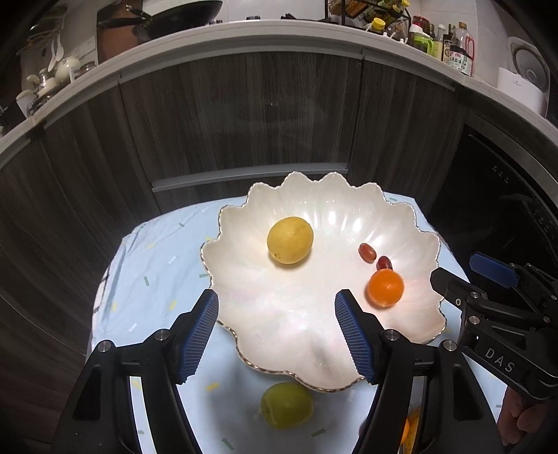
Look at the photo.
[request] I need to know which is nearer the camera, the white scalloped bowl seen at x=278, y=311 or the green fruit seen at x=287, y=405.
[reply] The green fruit
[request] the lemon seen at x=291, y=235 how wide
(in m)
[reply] 0.057 m
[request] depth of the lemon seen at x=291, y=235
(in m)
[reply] 0.242 m
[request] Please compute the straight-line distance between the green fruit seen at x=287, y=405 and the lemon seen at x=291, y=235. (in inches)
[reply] 6.9 in
